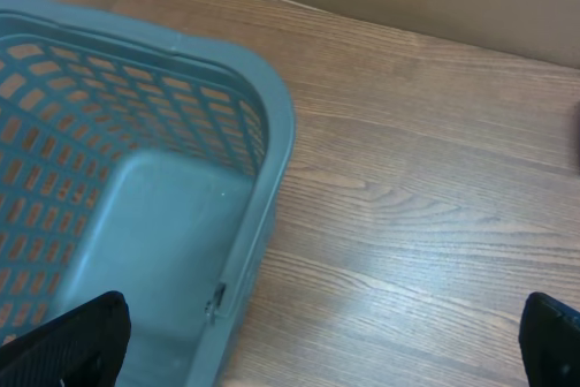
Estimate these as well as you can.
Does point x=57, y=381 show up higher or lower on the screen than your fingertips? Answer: lower
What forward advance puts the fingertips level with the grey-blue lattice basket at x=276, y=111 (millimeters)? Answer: 172mm
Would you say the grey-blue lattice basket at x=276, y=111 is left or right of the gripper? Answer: left
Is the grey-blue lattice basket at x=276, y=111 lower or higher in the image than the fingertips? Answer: higher
